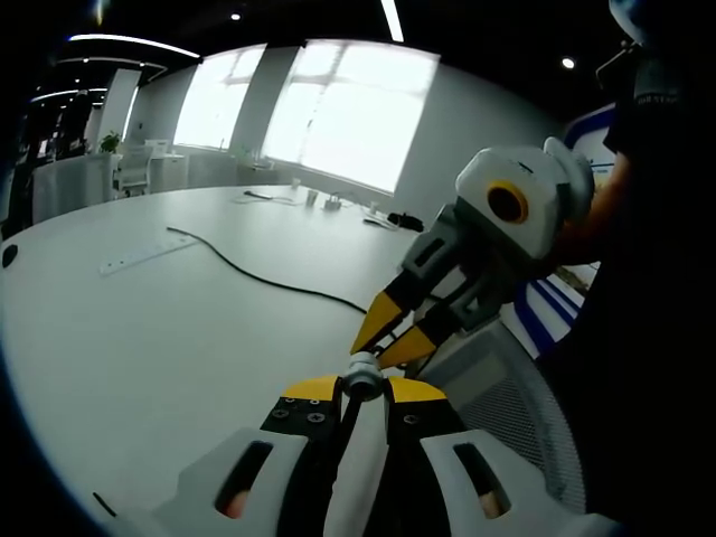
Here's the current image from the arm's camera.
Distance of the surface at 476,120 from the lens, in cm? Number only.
186.5

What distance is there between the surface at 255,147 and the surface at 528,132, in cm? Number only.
330.5

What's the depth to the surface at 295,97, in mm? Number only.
2310

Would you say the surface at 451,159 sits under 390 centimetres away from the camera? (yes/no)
yes

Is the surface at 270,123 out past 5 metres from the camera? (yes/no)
no

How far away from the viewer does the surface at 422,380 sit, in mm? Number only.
334

